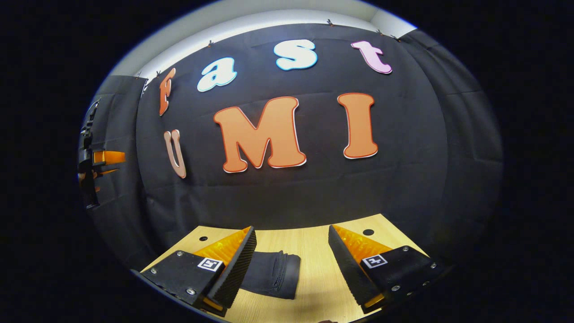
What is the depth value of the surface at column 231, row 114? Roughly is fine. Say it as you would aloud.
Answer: fifty-four centimetres
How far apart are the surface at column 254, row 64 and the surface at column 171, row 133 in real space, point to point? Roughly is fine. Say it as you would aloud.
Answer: fifty-eight centimetres
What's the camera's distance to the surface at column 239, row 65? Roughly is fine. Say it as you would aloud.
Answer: forty-nine centimetres
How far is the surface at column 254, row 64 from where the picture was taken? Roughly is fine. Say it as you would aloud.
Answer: forty-nine centimetres
